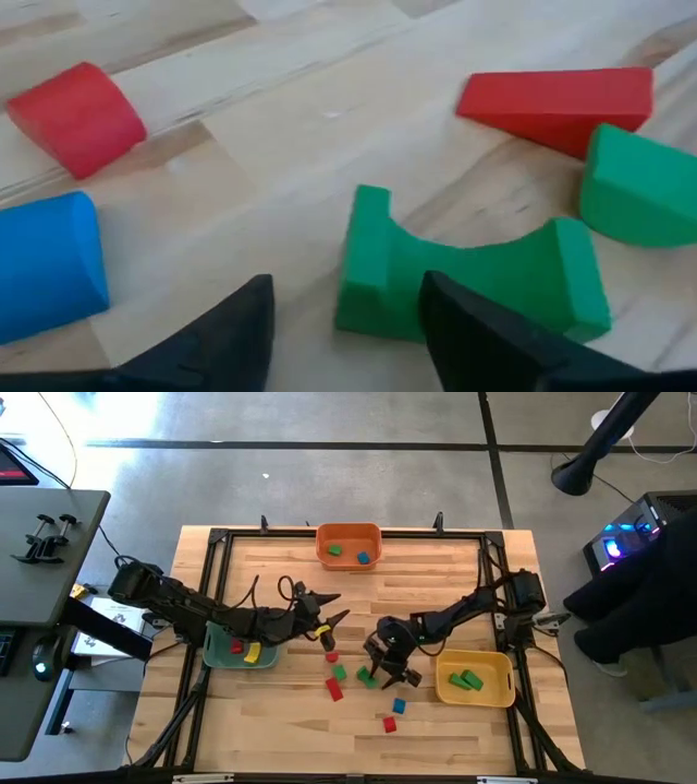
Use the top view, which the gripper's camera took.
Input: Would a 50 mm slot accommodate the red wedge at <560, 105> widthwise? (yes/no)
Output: yes
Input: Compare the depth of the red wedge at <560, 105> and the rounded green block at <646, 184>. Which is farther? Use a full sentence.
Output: In this photo, of the red wedge at <560, 105> and the rounded green block at <646, 184>, the more distant one is the red wedge.
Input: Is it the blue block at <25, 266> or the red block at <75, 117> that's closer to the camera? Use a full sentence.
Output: In the comparison between the blue block at <25, 266> and the red block at <75, 117>, the closer to the camera is the blue block.
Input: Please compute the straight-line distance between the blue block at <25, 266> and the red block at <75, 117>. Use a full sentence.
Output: The straight-line distance between the blue block at <25, 266> and the red block at <75, 117> is 2.2 in.
